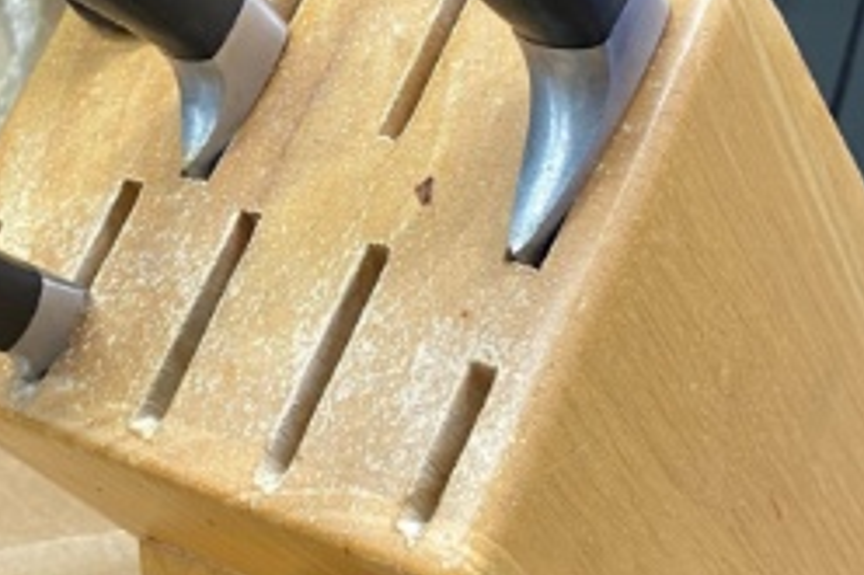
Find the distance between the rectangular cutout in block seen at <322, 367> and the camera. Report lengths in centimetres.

~32 centimetres

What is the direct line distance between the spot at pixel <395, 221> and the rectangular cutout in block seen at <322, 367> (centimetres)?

~2 centimetres

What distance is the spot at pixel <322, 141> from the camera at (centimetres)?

~33 centimetres

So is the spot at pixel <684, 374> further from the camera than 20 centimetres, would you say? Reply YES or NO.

YES

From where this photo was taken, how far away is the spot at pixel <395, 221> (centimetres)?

~32 centimetres

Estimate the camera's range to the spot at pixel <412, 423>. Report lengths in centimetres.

~31 centimetres

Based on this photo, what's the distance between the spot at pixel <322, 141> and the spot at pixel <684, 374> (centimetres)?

~5 centimetres

